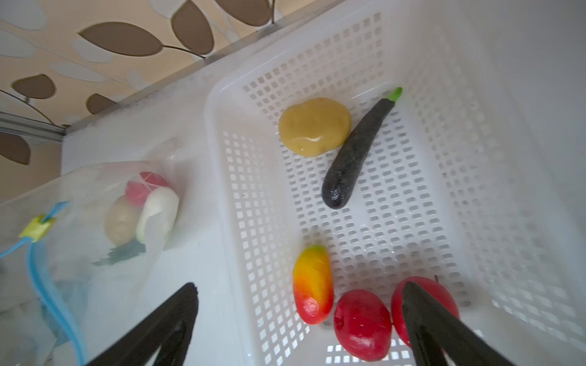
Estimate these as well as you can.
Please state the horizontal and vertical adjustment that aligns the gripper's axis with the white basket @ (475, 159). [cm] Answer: 16 centimeters right, 2 centimeters up
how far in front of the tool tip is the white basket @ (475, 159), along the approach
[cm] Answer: about 10 centimeters
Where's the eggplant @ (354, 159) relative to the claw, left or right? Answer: right
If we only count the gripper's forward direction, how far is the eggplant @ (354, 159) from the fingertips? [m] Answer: about 0.16 meters
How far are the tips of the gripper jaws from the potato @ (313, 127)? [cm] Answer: about 19 centimeters
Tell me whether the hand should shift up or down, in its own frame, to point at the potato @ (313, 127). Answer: up
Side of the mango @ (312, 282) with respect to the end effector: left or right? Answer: right
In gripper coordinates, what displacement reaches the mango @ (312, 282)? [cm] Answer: 2 centimeters right, 12 centimeters down, 10 centimeters forward
